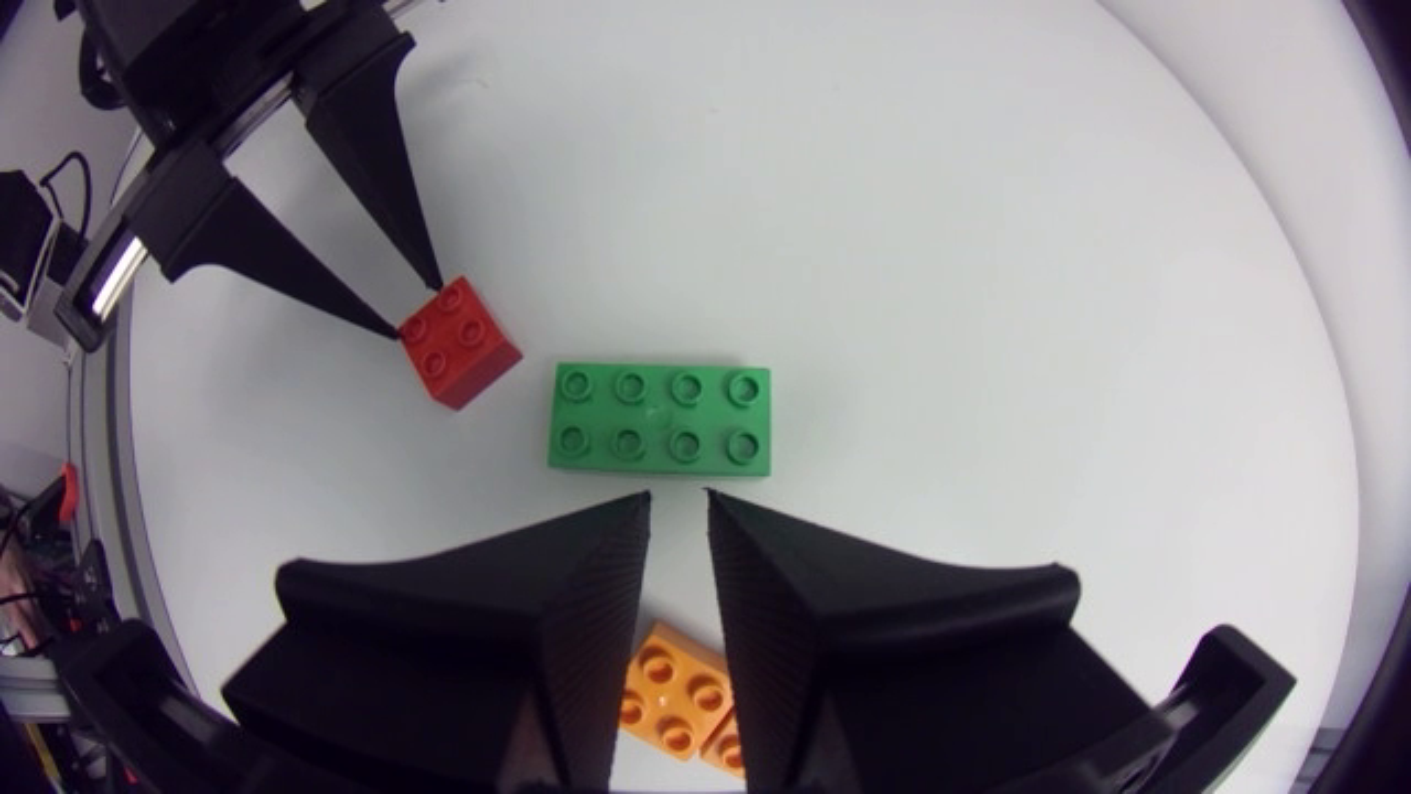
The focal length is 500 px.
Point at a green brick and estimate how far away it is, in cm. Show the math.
Location: (660, 415)
Opposite edges: (552, 416), (771, 423)
Size in pixels = √((771 − 552)² + (423 − 416)²) = 219 px
Real size ≈ 6.2 cm
Distance from the camera = focal length × real size ÷ size in pixels = 500 × 6.2 ÷ 219 = 14.2 cm
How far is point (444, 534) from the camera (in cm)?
15.1
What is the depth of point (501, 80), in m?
0.211
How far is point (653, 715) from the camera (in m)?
0.117
